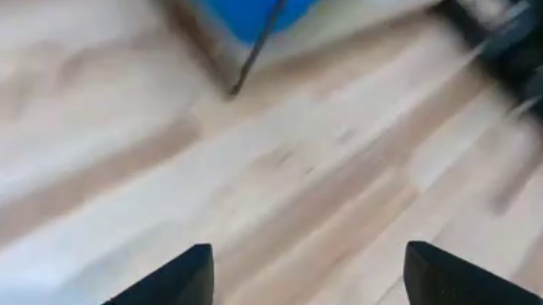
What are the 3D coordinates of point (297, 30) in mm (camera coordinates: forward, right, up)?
(499, 28, 131)

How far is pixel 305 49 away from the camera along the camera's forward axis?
492 mm

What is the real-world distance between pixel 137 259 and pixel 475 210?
39.8cm

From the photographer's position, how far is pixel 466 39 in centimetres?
72.1

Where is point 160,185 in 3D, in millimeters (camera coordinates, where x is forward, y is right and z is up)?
(390, -96, -29)

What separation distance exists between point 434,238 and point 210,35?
1.081 feet

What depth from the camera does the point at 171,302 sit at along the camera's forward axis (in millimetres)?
72

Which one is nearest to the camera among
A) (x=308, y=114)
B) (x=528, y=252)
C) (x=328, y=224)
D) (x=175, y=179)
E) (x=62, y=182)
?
(x=62, y=182)

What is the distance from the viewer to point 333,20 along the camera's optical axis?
53.5cm

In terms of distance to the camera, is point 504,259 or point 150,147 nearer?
point 150,147

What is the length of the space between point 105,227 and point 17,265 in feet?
0.218

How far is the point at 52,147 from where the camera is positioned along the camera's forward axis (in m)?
0.369

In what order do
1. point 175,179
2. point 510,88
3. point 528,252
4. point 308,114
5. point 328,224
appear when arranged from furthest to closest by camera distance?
point 510,88 → point 528,252 → point 308,114 → point 328,224 → point 175,179

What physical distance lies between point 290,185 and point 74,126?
20.3cm

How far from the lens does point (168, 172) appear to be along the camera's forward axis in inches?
15.75

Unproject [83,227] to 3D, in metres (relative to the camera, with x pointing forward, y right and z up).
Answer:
(0.346, -0.146, -0.058)

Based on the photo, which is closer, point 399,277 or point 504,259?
point 399,277

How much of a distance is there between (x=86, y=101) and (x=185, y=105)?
9.0 cm

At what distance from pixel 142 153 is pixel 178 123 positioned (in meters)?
0.049

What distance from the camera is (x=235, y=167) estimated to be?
16.98 inches

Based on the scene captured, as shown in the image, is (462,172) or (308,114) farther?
(462,172)

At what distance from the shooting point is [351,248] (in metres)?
0.439

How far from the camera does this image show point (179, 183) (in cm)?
39.9
